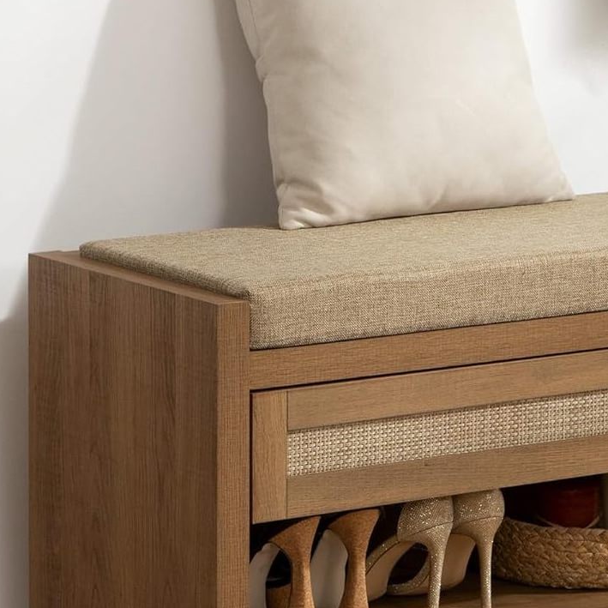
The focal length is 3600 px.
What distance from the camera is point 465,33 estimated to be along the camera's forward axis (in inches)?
190

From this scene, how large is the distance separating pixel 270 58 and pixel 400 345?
64 cm

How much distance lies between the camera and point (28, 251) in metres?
4.74

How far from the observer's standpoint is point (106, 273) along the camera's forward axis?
4366 mm

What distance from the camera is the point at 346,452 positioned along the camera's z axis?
4.23 m

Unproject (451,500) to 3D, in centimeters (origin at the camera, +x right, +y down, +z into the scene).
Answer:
(19, 25, 460)

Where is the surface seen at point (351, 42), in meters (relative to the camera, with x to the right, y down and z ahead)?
(0.06, -0.34, 4.68)

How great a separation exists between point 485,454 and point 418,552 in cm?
57

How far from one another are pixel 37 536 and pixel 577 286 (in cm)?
78

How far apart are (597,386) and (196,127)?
74 centimetres

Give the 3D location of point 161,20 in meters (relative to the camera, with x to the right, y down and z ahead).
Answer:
(-0.19, -0.38, 4.83)

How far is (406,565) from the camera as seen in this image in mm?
4921

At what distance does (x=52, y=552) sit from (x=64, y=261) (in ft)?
1.26

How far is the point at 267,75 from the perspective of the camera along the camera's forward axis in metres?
4.76

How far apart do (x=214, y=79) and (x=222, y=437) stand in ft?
3.19

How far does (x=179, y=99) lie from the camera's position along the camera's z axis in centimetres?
487

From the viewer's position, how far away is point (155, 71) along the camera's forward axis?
190 inches

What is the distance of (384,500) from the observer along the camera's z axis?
430 cm
